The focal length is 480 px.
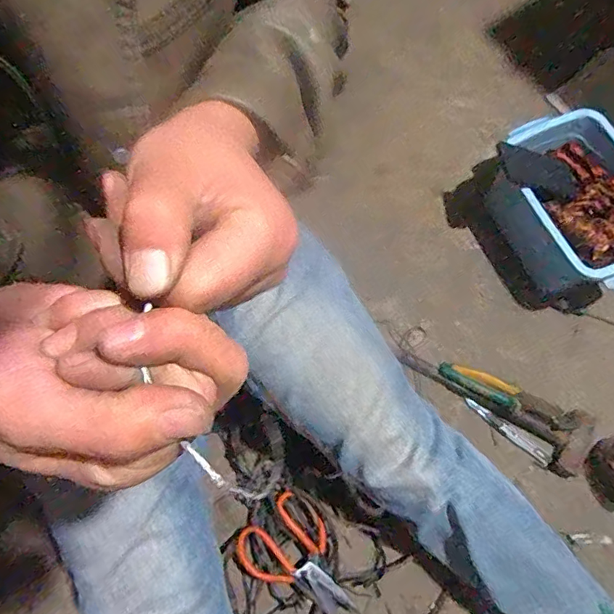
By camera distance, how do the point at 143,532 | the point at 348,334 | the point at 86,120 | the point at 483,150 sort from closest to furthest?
the point at 86,120 < the point at 143,532 < the point at 348,334 < the point at 483,150

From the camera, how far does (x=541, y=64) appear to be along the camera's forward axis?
1.16 metres

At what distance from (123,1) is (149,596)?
1.627ft

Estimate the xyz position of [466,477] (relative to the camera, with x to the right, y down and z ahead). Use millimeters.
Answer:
(189, 202, 564)

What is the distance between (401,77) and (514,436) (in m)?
0.82

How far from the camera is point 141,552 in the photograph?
469 millimetres

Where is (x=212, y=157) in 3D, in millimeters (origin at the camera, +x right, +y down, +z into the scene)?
(-38, -60, 190)

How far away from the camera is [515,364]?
0.80m

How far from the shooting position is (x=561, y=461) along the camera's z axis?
71.7 centimetres

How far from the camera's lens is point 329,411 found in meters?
0.55

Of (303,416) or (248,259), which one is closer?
(248,259)

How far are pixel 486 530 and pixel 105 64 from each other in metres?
0.59

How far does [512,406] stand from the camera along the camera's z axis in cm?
75.3

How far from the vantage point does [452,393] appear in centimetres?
78.1

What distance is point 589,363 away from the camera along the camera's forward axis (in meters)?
0.80

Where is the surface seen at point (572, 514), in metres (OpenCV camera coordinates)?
(0.410, 0.322, 0.737)

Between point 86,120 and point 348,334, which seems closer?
point 86,120

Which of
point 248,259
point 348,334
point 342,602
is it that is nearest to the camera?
point 248,259

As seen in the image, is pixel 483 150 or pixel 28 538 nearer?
pixel 28 538

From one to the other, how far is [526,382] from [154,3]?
0.76 m

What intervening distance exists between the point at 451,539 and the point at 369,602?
0.18m

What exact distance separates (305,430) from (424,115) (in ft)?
2.51

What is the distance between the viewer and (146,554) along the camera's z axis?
0.47m
